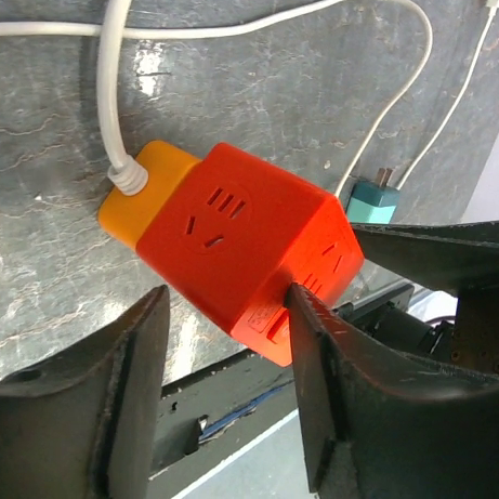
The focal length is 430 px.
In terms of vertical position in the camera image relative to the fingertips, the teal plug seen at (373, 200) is further up.
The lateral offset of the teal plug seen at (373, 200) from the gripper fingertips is 4.6 inches to the right.
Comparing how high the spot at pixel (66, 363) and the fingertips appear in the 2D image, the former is lower.
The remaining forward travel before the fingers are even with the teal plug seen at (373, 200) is 6.5 inches.
